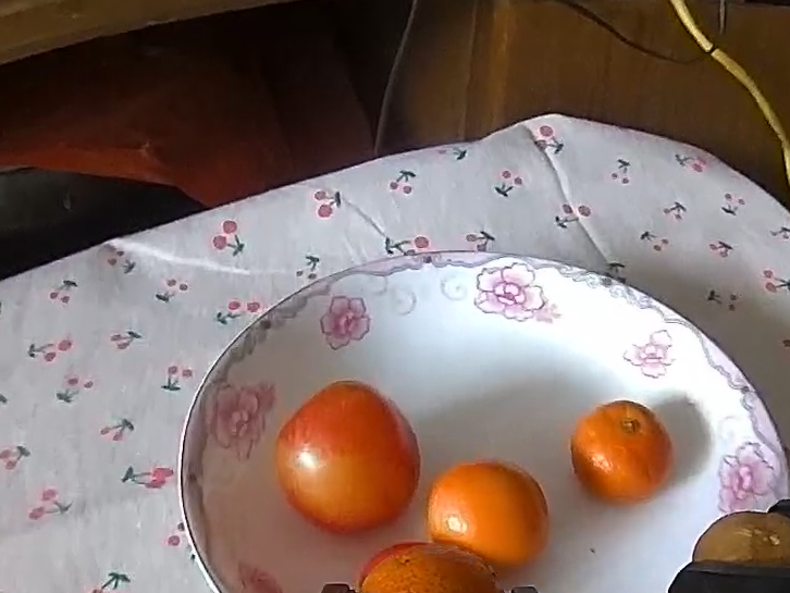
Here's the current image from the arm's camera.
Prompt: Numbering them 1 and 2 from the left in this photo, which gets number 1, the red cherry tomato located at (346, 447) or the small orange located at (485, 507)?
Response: The red cherry tomato.

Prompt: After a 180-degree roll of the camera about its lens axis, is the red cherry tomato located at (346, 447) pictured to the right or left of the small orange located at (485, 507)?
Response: Right.

